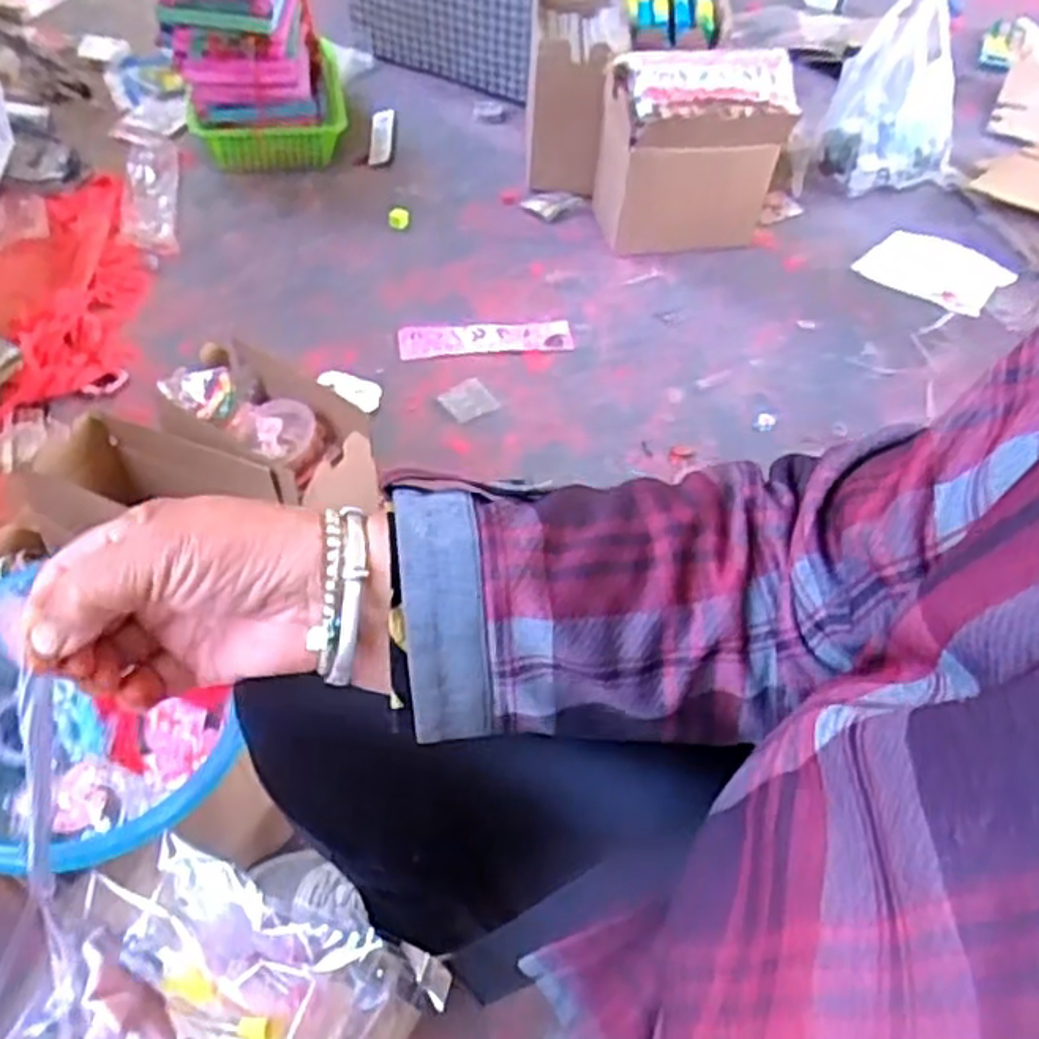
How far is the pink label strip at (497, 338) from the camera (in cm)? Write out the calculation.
Opposite edges: (397, 345), (572, 334)
Physical size ≈ 23.8 cm
Apparent size = sqrt((572 - 397)^2 + (345 - 334)^2) = 175 px
Focal length ≈ 930 px
Distance = focal length * physical size / apparent size = 930 * 23.8 / 175 = 126.5 cm
